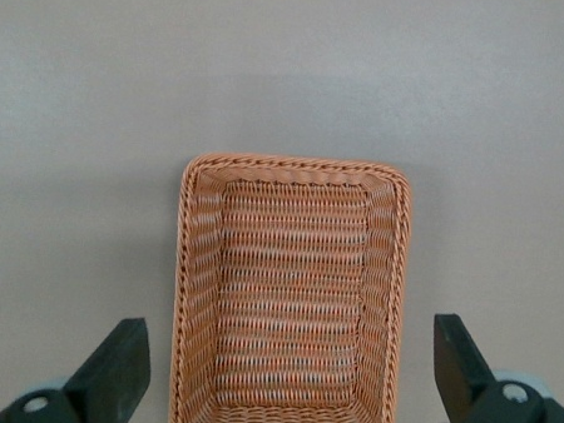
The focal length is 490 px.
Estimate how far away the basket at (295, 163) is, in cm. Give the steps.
Actual size ≈ 24.2 cm
Opposite edges: (176, 298), (401, 309)
Size in pixels = √((401 − 176)² + (309 − 298)²) = 225 px
Distance = focal length × actual size ÷ size in pixels = 490 × 24.2 ÷ 225 = 52.7 cm
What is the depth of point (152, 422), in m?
0.580
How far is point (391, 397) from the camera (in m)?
0.529
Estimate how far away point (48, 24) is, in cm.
56.1
